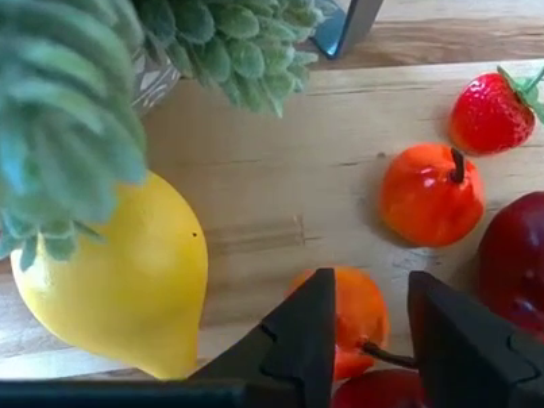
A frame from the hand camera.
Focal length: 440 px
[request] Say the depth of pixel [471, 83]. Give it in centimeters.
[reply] ~13.7 cm
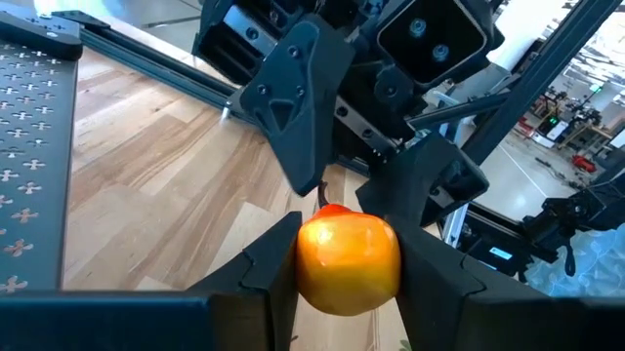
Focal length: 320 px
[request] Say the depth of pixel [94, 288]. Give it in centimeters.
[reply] ~24.9 cm
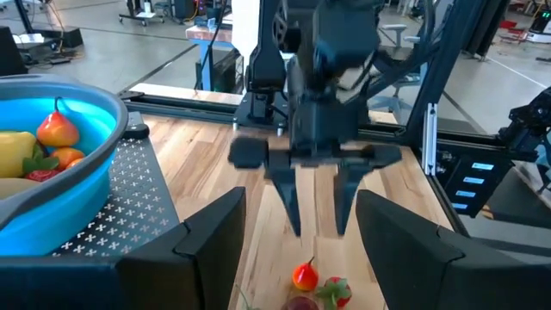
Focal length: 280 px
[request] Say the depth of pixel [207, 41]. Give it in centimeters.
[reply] ~174.4 cm
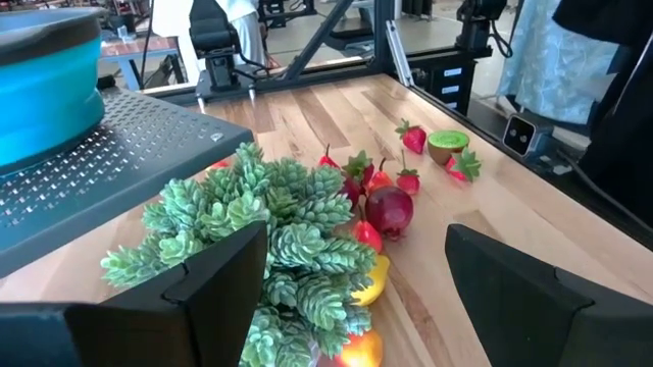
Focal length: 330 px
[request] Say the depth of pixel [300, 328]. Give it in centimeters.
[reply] ~16.8 cm
